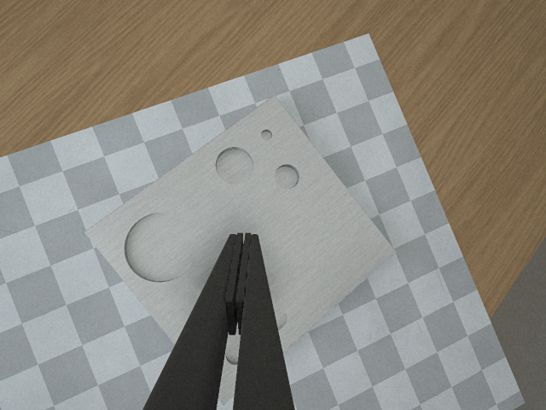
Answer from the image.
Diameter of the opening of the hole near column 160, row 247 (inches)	1.8
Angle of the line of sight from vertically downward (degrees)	8
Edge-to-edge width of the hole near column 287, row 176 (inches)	0.7
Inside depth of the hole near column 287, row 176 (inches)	0.3
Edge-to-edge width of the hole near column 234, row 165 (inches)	1.0
